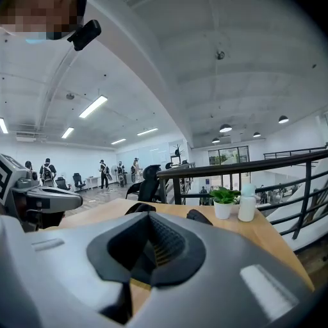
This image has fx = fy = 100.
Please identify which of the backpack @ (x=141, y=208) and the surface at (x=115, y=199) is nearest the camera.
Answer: the backpack @ (x=141, y=208)
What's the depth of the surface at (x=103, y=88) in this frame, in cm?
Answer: roughly 219.3 cm
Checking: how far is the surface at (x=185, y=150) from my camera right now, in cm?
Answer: roughly 520.0 cm
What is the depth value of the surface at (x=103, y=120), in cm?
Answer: roughly 401.9 cm
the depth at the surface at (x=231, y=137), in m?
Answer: roughly 6.232 m
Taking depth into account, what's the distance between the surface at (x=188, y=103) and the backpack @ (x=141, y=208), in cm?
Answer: roughly 470.2 cm
